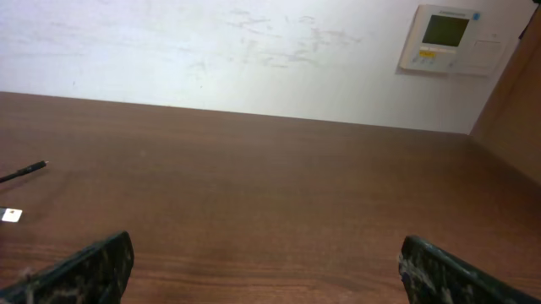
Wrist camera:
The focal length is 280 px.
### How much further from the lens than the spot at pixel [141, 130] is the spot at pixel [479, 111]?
13.9 centimetres farther.

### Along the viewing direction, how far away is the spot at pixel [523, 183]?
50.2 centimetres or so.

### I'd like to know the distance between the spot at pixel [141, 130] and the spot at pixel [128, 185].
roughly 16.4 centimetres

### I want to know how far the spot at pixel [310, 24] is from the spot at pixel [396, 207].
It comes to 37.1 centimetres.

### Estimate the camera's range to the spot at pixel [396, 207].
39.8 centimetres from the camera.

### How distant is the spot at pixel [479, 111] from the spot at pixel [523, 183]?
Somewhere around 21.0 centimetres.

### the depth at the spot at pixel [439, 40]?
It's 54.8 centimetres away.

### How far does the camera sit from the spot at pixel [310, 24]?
About 53.5 centimetres from the camera.

